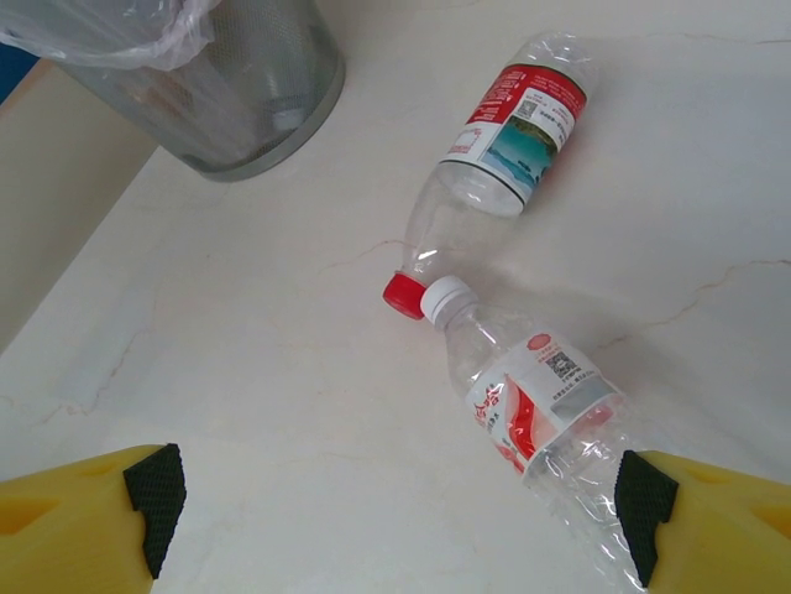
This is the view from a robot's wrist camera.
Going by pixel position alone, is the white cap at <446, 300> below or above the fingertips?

above

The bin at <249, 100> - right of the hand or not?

no

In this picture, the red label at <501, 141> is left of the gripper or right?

right

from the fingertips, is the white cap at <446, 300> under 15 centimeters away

no

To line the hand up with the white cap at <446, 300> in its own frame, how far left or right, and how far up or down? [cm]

right by 3, then down by 6

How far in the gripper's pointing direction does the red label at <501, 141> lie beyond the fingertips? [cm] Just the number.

26

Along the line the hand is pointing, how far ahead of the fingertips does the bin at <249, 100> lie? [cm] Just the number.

39

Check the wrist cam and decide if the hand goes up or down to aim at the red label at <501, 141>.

up

